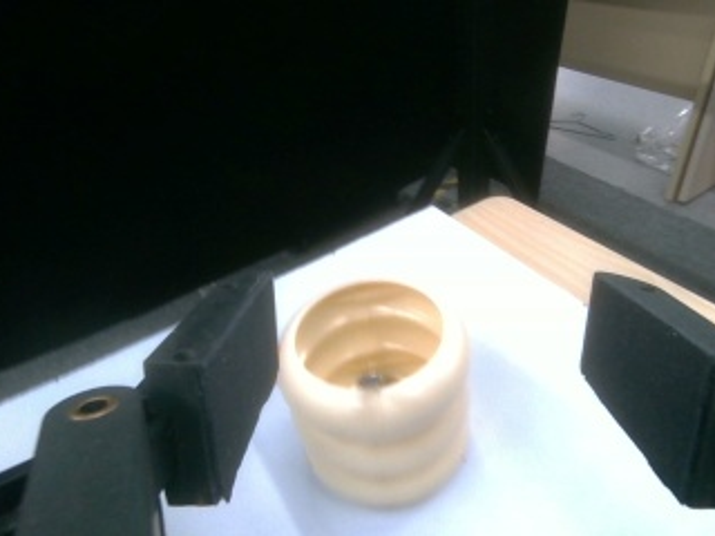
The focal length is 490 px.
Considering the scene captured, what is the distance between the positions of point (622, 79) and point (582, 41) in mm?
212

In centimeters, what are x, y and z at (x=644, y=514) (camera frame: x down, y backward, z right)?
(13.3, -25.1, 15.5)

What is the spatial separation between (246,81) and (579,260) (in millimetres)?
790

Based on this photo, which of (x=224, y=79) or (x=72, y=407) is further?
(x=224, y=79)

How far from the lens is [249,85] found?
100.1 centimetres

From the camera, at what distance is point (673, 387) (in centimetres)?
7.3

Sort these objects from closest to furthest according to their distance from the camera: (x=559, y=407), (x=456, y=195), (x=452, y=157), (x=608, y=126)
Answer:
(x=559, y=407) → (x=452, y=157) → (x=456, y=195) → (x=608, y=126)

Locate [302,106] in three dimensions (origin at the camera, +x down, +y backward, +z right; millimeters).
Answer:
(-361, -1089, -120)

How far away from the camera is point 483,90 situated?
134.5cm

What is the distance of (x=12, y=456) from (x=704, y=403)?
40.4cm

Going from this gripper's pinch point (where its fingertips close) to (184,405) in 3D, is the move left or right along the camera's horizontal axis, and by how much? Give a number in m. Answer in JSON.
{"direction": "left", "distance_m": 0.039}

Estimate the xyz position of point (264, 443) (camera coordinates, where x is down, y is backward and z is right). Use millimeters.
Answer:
(114, -320, -60)

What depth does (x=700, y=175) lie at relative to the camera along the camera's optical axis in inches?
62.37

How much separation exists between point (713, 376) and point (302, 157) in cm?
114.3

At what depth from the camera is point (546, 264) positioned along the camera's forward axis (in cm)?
44.7

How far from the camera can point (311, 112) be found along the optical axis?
1.109 metres

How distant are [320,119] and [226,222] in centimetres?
32.1

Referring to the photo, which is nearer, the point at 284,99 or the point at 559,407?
the point at 559,407

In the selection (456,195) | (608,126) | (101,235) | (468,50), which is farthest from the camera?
(608,126)

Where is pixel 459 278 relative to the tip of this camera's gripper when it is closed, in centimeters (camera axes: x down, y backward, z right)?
(0.2, -30.9, 7.4)

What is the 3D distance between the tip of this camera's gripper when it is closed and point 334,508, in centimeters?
21.6

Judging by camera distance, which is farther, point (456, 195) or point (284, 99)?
point (456, 195)

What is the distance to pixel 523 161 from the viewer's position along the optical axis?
4.775 feet

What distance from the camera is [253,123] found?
1048 millimetres

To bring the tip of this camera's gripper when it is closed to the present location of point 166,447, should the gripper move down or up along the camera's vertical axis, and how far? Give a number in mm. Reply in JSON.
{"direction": "down", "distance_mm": 19}

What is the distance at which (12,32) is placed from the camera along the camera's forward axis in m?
0.766

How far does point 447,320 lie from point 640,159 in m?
2.017
